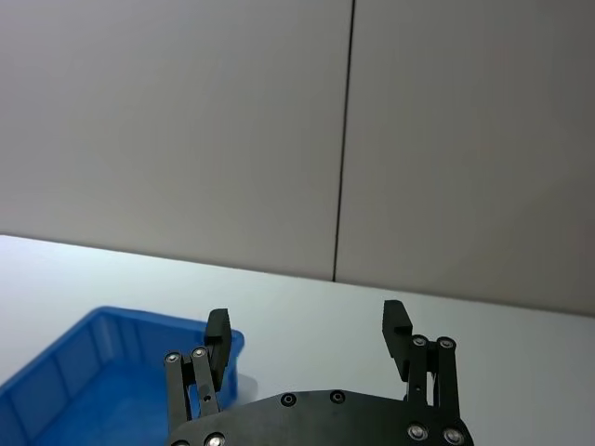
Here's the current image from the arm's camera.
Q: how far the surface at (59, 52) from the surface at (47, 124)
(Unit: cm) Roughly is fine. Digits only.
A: 12
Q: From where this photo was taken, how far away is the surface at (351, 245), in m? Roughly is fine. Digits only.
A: 0.56
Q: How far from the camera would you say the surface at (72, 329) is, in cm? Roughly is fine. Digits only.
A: 37
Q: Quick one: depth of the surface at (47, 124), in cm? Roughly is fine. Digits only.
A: 59
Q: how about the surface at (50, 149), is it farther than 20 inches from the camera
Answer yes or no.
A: yes
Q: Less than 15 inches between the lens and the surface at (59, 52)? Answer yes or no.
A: no
